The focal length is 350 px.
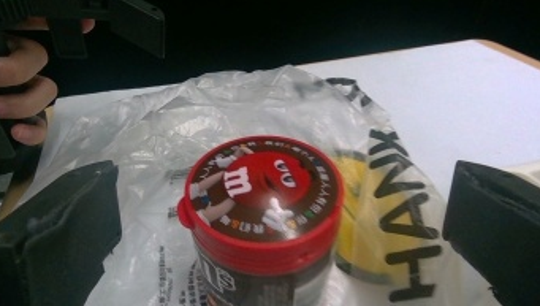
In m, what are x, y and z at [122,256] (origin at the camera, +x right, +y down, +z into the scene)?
(-0.083, 0.058, 0.189)

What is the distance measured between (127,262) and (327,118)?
159mm

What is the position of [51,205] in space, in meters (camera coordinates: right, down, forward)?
(-0.038, 0.009, 0.058)

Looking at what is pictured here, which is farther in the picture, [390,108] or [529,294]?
[390,108]

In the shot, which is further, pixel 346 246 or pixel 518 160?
pixel 518 160

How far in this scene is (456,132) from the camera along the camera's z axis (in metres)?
0.292

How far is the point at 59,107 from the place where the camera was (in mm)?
321

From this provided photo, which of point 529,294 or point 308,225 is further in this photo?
point 308,225

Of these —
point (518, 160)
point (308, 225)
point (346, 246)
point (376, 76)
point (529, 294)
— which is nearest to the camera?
point (529, 294)

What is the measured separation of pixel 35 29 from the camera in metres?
0.192

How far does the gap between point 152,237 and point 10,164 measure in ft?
0.431

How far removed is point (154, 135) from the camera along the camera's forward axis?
21.6 cm

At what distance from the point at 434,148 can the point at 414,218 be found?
0.124m

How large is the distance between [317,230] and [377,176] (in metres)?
0.087

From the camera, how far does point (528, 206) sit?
0.229 ft

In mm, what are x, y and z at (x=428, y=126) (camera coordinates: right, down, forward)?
(134, -23, 299)

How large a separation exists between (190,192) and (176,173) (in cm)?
11.5

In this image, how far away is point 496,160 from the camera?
26.4 cm

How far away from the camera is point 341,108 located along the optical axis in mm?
242

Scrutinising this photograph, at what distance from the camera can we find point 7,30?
19.4 centimetres

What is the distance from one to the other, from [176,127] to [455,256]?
6.75 inches

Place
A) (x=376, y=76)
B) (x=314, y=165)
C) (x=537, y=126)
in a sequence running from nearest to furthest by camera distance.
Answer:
(x=314, y=165) < (x=537, y=126) < (x=376, y=76)

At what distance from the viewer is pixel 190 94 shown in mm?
256
